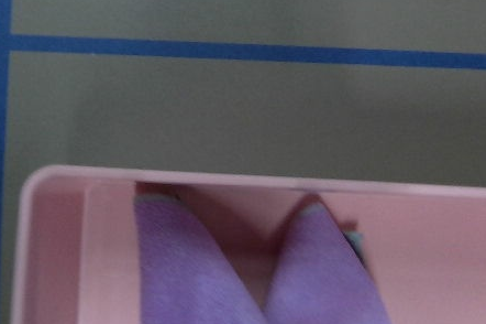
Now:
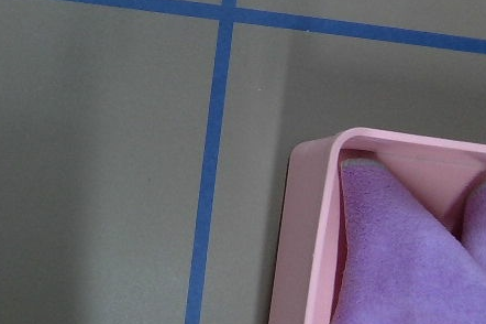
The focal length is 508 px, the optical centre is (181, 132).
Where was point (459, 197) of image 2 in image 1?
[282, 228]
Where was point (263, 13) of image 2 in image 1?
[41, 38]
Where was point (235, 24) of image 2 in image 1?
[12, 53]
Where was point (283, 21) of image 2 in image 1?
[64, 45]
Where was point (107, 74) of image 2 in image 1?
out of view
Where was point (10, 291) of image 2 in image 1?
out of view
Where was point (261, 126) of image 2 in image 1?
[48, 163]
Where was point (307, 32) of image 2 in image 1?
[93, 55]
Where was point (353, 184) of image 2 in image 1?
[140, 223]
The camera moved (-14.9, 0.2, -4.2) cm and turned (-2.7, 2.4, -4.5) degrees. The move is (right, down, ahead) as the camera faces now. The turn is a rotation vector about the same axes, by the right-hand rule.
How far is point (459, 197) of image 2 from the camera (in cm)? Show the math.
In image 1: (282, 228)
Lens distortion: small
Without the rotation = (282, 228) rotated by (2.7, -2.4, 4.5) degrees = (253, 209)
Parallax in x = 253 - 459 = -206 px
Pixels from centre = 253 - 181 = 72 px
Depth = (focal length · move right - pixels from centre · move ahead) / parallax = (508 · (-14.9) - 72 · (-4.2)) / (-206) = (-7569.2 - (-302.4)) / (-206) = -7266.8 / (-206) = 35.3 cm
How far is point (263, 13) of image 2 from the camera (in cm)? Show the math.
In image 1: (41, 38)
Lens distortion: small
Without the rotation = (41, 38) rotated by (2.7, -2.4, 4.5) degrees = (25, 0)
Parallax in x = 25 - 263 = -238 px
Pixels from centre = 25 - 181 = -156 px
Depth = (focal length · move right - pixels from centre · move ahead) / parallax = (508 · (-14.9) - (-156) · (-4.2)) / (-238) = (-7569.2 - 655.2) / (-238) = -8224.4 / (-238) = 34.6 cm
